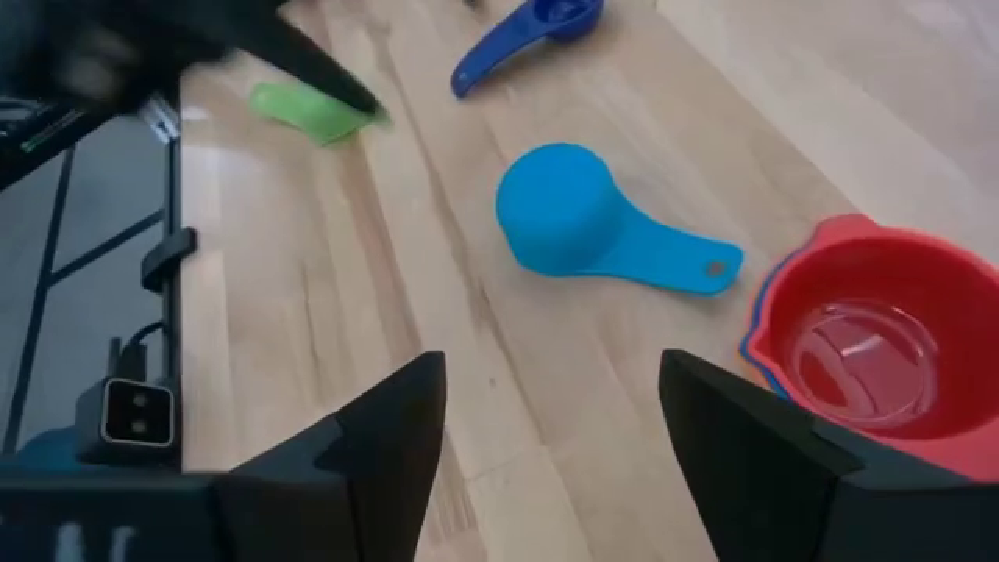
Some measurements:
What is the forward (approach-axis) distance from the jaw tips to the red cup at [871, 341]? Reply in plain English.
Roughly 8.7 centimetres ahead of the tips.

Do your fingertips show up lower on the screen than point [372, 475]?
No.

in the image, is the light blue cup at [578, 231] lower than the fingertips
No.

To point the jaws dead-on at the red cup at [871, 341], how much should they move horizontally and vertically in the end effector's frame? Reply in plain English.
The gripper should go 14.0 centimetres right and 3.8 centimetres down.

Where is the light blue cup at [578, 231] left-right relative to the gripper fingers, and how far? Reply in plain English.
Just about 2.8 centimetres right.

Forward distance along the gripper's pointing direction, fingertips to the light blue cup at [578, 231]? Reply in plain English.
15.3 centimetres.

